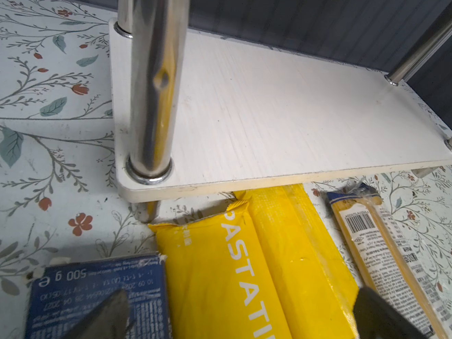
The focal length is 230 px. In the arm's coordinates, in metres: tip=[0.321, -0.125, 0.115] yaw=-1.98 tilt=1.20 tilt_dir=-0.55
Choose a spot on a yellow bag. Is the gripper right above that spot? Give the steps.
Yellow bag: pixel (231, 330)
Going straight down, the gripper lands at: (201, 328)
Error right in the image ≈ 0.019 m
Error up in the image ≈ -0.001 m
Image right, in the arm's axes = (cos(yaw), sin(yaw)) = (cos(-1.98), sin(-1.98)) = (-0.398, -0.917)
Image up, in the arm's axes = (-sin(yaw), cos(yaw)) = (0.917, -0.398)
Move = error right × image right + error up × image up = 0.019 × (-0.398, -0.917) + (-0.001) × (0.917, -0.398) = (-0.008, -0.017) m
Target = tip + move = (0.321, -0.125) + (-0.008, -0.017) = (0.313, -0.142) m
Distance to move = √((-0.008)² + (-0.017)²) = 0.019 m
Lined up (within 0.02 m)? 0.019 < 0.02, so yes
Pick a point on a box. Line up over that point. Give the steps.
Box: pixel (73, 286)
Going straight down, the gripper lands at: (201, 328)
Error right in the image ≈ -0.078 m
Error up in the image ≈ 0.014 m
Image right, in the arm's axes = (cos(yaw), sin(yaw)) = (cos(-1.98), sin(-1.98)) = (-0.398, -0.917)
Image up, in the arm's axes = (-sin(yaw), cos(yaw)) = (0.917, -0.398)
Move = error right × image right + error up × image up = -0.078 × (-0.398, -0.917) + 0.014 × (0.917, -0.398) = (0.044, 0.066) m
Target = tip + move = (0.321, -0.125) + (0.044, 0.066) = (0.365, -0.059) m
Distance to move = √(0.044² + 0.066²) = 0.079 m
Lined up before the move (within 0.02 m)? 0.079 ≥ 0.02, so no
